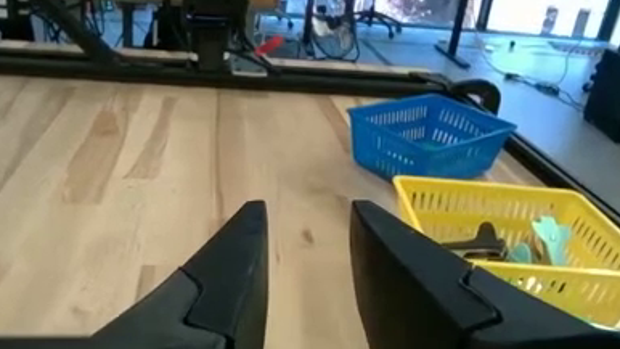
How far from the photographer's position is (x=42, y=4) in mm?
653

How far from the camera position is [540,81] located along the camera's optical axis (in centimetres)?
380.0

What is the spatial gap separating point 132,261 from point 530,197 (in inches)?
12.31

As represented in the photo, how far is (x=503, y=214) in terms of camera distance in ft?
1.43

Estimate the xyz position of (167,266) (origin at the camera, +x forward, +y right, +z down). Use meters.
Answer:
(0.373, -0.103, 0.065)

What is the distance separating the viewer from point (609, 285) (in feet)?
1.12

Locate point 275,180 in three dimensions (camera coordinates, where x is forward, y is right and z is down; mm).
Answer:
(510, -35, 6)

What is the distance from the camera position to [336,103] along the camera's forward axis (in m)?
0.73

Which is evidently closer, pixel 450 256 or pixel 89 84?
pixel 450 256

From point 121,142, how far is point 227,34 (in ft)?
0.82

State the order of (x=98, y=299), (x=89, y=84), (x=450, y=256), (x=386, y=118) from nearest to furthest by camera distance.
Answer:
(x=450, y=256), (x=98, y=299), (x=386, y=118), (x=89, y=84)

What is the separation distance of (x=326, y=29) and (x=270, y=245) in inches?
133.07

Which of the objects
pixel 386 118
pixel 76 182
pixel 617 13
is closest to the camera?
pixel 76 182

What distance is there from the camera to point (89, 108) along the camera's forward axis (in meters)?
0.61

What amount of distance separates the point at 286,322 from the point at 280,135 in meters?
0.30

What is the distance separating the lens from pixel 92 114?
592 millimetres

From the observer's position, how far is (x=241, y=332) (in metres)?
0.07

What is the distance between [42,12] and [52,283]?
47.0cm

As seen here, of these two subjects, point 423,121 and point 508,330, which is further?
point 423,121

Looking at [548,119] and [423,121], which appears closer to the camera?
[423,121]

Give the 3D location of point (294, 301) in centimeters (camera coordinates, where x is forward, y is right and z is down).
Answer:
(35.9, -1.1, 8.5)

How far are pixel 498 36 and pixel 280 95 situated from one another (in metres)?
4.13

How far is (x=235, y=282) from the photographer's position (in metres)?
0.07
